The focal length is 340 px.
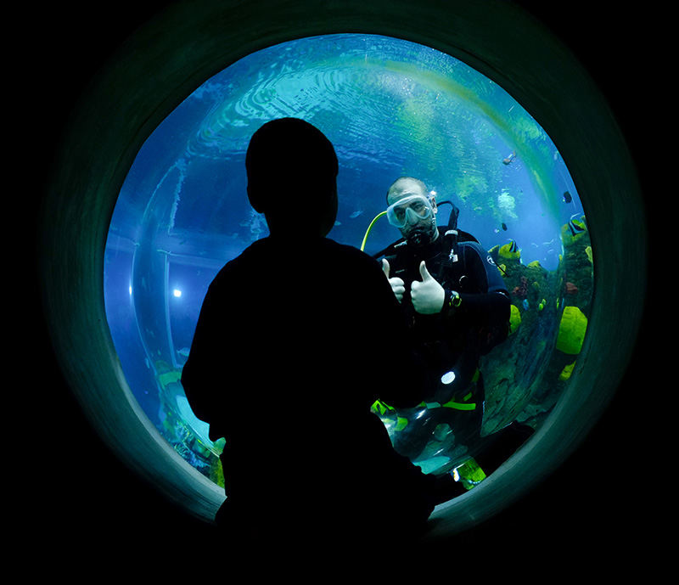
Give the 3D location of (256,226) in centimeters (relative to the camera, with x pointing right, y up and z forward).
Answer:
(-101, 81, 420)

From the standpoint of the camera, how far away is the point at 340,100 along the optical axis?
3686 millimetres

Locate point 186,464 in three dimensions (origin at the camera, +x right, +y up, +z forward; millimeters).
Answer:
(-680, -765, 1521)

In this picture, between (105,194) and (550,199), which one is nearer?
(105,194)

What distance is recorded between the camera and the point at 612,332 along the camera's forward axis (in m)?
1.04

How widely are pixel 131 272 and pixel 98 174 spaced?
6.79 feet

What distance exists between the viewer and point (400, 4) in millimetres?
1229

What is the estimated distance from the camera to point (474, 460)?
9.69 feet

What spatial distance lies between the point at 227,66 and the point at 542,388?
357 centimetres

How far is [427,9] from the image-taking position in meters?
1.21

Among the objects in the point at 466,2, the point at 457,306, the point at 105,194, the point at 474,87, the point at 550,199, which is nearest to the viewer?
the point at 466,2

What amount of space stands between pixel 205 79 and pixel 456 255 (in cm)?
218

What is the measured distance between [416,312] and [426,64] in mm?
2078

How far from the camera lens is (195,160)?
3.24 m

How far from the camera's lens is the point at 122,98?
107 centimetres

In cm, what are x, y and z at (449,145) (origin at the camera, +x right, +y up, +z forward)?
(142, 190, 444)

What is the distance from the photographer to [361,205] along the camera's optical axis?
16.4 feet

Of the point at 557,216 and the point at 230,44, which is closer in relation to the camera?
the point at 230,44

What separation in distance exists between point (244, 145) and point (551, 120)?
3.01 m

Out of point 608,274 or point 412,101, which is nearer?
point 608,274

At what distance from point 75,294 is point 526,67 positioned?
1.65 m

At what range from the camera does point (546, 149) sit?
10.4 feet

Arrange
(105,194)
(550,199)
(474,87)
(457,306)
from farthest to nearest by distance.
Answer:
(550,199) > (474,87) > (457,306) > (105,194)
